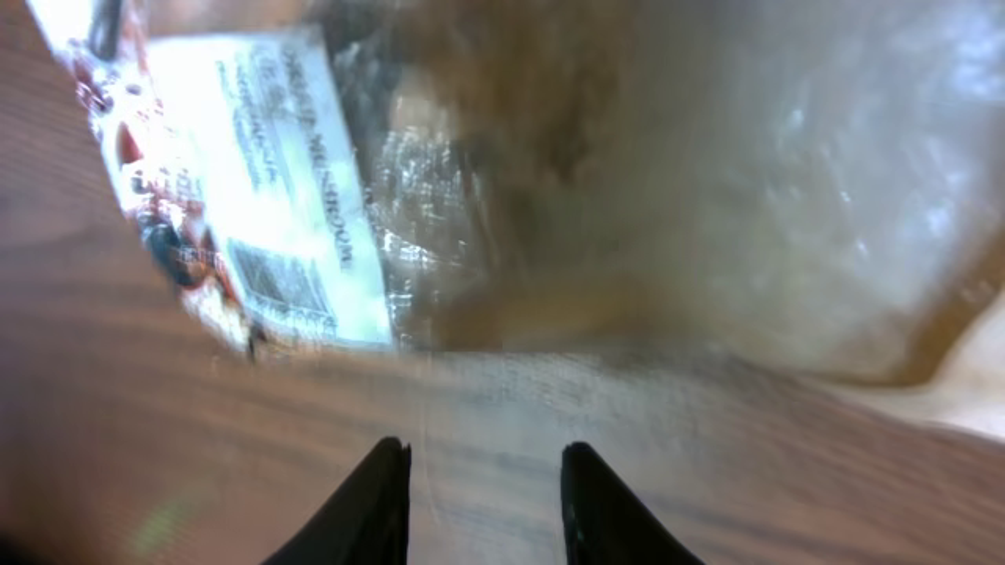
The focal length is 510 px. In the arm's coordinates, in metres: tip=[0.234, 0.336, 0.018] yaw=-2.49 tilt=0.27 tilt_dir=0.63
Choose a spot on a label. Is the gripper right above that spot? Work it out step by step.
Label: at (245, 85)
Going straight down, the gripper lands at: (526, 390)
Offset right in the image ≈ -0.032 m
Offset up in the image ≈ 0.066 m
Image right, in the arm's axes = (cos(yaw), sin(yaw)) = (cos(-2.49), sin(-2.49)) = (-0.795, -0.606)
Image up, in the arm's axes = (-sin(yaw), cos(yaw)) = (0.606, -0.795)
Move = offset right · image right + offset up · image up = -0.032 · (-0.795, -0.606) + 0.066 · (0.606, -0.795) = (0.065, -0.033) m
Goal = tip + move = (0.234, 0.336) + (0.065, -0.033) = (0.299, 0.303) m
Distance to move = √(0.065² + (-0.033)²) = 0.073 m
Lined up (within 0.02 m)? 0.073 ≥ 0.02, so no
